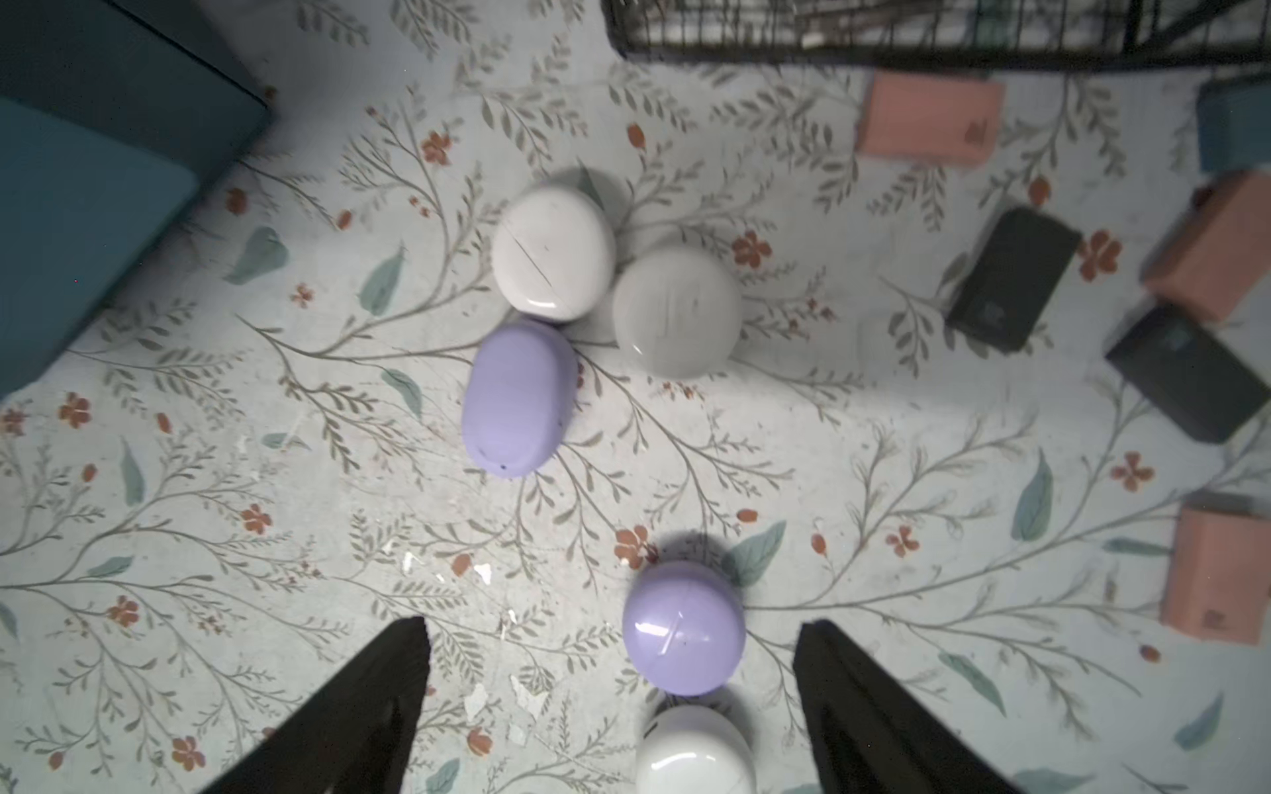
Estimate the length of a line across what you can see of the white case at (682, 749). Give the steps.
Physical size ~ 4.6 cm
Endpoints: (637, 749), (749, 749)
Size in pixels = 749 - 637 = 112 px
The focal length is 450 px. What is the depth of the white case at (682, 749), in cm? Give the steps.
Depth = focal length * physical size / size in pixels = 450 * 4.6 / 112 = 18.5 cm
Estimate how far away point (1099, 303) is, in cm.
16.9
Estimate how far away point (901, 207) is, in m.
0.173
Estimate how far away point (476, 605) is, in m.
0.203
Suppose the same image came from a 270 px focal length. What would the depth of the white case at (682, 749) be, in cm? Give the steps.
Depth = focal length * physical size / size in pixels = 270 * 4.6 / 112 = 11.1 cm
